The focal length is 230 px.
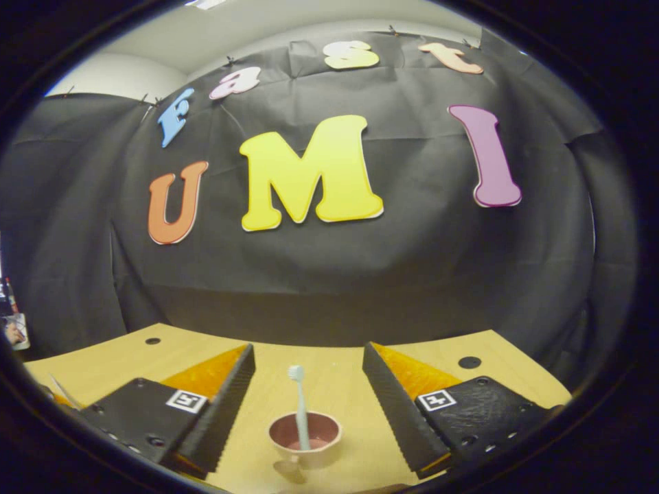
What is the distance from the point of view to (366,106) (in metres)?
0.458

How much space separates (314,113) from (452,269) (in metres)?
0.549

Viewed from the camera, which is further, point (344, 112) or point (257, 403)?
point (344, 112)

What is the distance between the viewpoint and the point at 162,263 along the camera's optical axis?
1.808ft

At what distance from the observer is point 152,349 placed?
38.9 centimetres

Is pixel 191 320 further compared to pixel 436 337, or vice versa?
pixel 191 320

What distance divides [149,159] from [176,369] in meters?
0.898

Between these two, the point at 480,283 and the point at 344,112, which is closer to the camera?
the point at 480,283

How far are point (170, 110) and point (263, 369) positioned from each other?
1202mm

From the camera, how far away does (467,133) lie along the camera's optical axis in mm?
373

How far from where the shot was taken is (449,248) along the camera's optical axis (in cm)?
41.0

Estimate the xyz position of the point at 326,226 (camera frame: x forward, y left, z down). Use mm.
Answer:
(468, 6, -49)

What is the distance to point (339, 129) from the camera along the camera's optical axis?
46.9cm

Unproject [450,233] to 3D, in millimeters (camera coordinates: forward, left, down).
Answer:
(407, -253, -33)

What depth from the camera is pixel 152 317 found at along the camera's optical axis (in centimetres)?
58.6

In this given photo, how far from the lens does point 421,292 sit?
431 millimetres

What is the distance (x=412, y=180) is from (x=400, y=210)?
0.264ft
